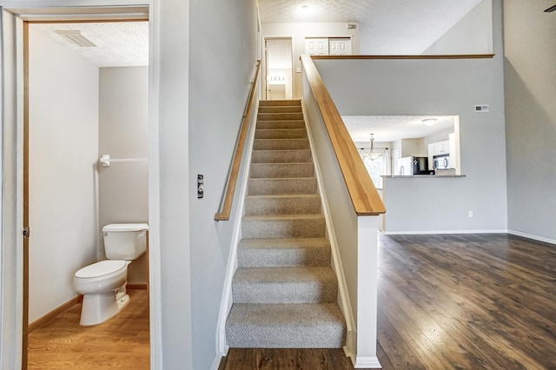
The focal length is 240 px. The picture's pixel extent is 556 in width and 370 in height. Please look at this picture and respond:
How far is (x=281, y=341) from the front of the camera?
1561 mm

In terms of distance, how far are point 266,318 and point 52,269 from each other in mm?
1983

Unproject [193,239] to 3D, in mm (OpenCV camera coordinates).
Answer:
(-399, 256, 1146)

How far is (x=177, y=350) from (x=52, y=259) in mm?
1865

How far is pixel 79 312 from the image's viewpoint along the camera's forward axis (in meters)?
2.21

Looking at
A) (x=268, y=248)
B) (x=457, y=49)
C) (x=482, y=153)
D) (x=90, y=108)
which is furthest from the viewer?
(x=457, y=49)

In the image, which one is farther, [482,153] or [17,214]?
[482,153]

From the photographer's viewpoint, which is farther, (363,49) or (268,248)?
(363,49)

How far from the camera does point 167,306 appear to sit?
110 cm

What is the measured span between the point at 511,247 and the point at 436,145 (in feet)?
12.7

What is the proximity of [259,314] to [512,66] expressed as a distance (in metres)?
6.13

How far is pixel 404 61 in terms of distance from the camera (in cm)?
463

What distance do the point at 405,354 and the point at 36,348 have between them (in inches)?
98.5

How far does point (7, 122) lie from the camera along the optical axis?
113cm

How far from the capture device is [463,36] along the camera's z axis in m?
5.62

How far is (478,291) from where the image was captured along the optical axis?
7.63 feet

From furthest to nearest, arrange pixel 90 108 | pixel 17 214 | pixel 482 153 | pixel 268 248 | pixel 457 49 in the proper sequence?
pixel 457 49 > pixel 482 153 > pixel 90 108 > pixel 268 248 > pixel 17 214

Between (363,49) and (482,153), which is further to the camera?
(363,49)

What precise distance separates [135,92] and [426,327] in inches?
135

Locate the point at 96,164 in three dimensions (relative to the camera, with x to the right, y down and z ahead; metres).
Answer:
(-1.95, -0.22, 2.62)

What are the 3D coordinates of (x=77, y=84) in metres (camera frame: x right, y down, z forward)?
(-1.99, -1.00, 2.42)

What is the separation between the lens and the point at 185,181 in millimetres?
1092

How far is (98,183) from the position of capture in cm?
262
